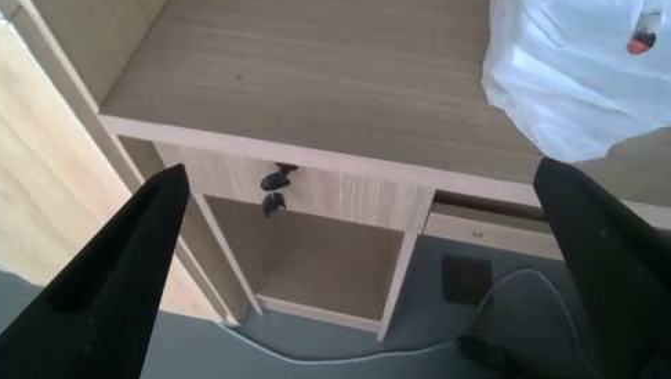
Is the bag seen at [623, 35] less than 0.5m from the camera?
Yep
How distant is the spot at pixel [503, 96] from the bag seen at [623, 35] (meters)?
0.099m
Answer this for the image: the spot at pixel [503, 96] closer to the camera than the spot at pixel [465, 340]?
Yep
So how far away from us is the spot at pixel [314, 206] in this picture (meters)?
0.501m
